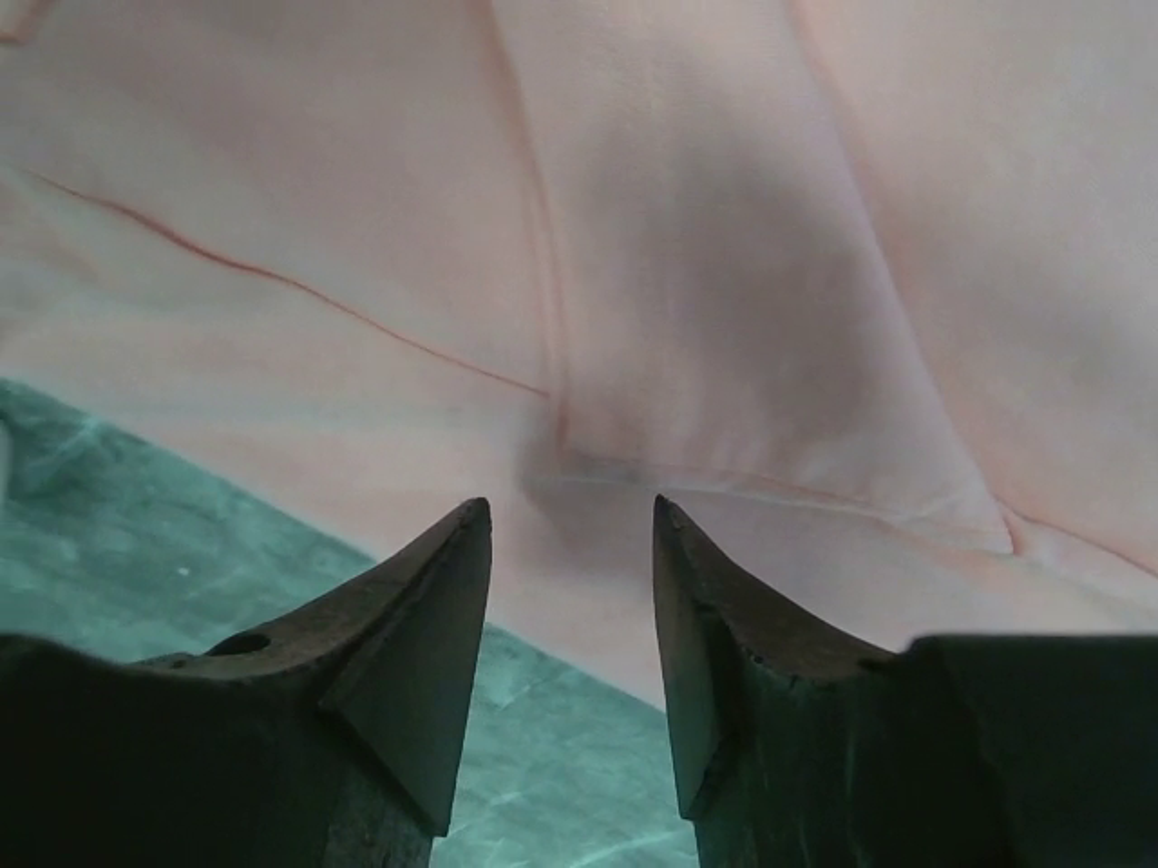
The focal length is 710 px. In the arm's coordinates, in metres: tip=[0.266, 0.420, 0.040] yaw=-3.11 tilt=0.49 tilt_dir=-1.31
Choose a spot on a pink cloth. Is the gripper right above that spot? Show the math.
Pink cloth: at (802, 270)
Where the gripper would land: (582, 474)
Offset right in the picture: about 0.045 m
Offset up in the picture: about 0.049 m
Picture right, in the arm's axes = (cos(yaw), sin(yaw)) = (cos(-3.11), sin(-3.11)) = (-1.000, -0.032)
Picture up, in the arm's axes = (-sin(yaw), cos(yaw)) = (0.032, -1.000)
Move = offset right * picture right + offset up * picture up = 0.045 * (-1.000, -0.032) + 0.049 * (0.032, -1.000) = (-0.043, -0.050) m
New position = tip + move = (0.266, 0.420) + (-0.043, -0.050) = (0.223, 0.370) m
Distance to move = sqrt((-0.043)^2 + (-0.050)^2) = 0.066 m
Lined up (within 0.02 m)? 0.066 >= 0.02, so no
